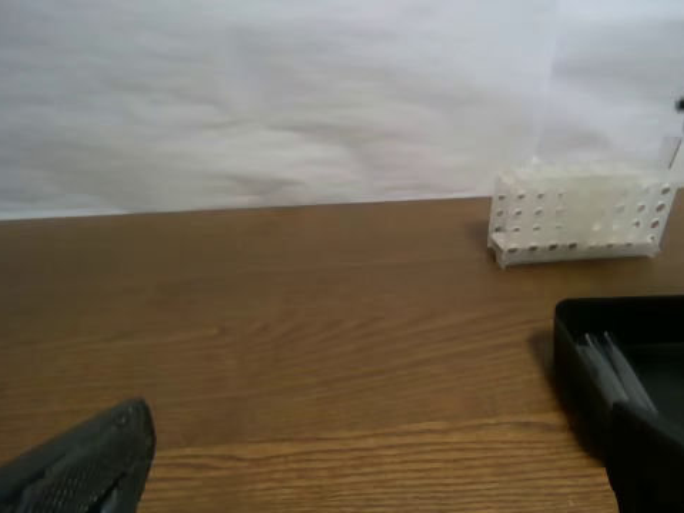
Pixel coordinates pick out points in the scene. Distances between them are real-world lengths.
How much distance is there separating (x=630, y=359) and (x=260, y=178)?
473mm

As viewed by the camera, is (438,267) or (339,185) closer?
(438,267)

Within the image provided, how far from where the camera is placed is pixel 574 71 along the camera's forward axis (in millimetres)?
565

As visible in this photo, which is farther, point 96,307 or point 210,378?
point 96,307

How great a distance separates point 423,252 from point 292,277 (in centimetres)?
14.6

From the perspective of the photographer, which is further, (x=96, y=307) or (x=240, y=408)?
(x=96, y=307)

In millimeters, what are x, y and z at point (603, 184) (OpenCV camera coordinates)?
(259, -71, 438)

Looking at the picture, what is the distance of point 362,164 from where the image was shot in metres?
0.618

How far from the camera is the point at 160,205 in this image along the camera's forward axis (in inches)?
25.16

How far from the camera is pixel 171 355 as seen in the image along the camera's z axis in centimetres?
38.4

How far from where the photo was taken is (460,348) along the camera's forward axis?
1.213 feet

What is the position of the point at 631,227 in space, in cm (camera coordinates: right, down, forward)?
(30.3, -3.1, 46.0)

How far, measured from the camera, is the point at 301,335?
0.397m

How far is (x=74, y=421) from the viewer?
1.083 feet

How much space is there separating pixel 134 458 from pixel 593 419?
0.937 feet

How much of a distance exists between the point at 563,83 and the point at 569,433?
460 millimetres

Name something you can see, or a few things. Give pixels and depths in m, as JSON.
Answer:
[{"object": "rack", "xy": [583, 214], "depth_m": 0.452}, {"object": "tray", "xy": [670, 358], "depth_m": 0.343}]

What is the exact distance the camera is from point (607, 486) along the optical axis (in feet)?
0.848
